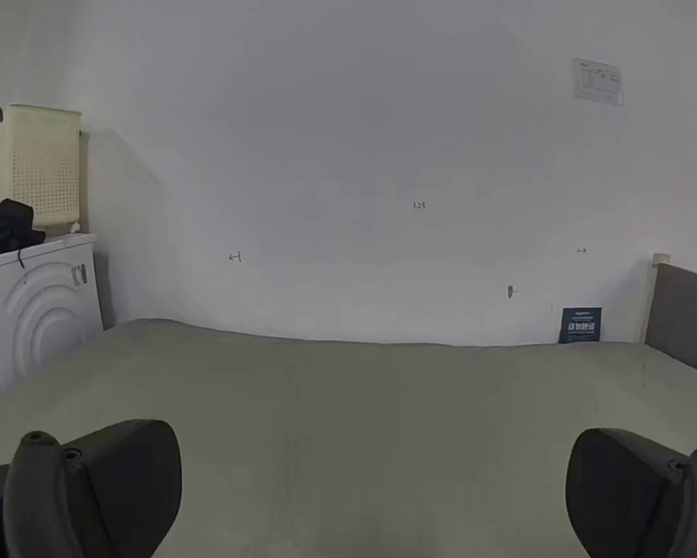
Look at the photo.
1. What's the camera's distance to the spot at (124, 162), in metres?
The spot at (124, 162) sits about 1.228 m away.
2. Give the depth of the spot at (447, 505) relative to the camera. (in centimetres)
It's about 49.4 cm away.
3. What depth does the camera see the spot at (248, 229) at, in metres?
Somewhere near 1.223 m.
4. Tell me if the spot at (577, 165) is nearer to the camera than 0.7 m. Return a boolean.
False
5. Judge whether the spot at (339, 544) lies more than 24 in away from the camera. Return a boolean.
False
